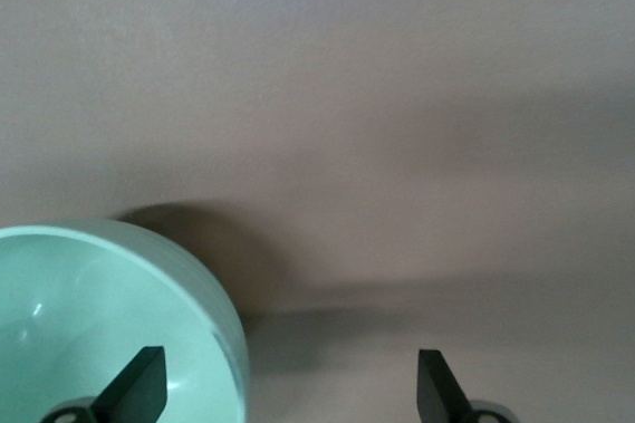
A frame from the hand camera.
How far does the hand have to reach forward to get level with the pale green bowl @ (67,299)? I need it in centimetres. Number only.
5.4
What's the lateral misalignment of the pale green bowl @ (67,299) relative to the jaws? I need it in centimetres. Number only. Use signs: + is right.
-11.8
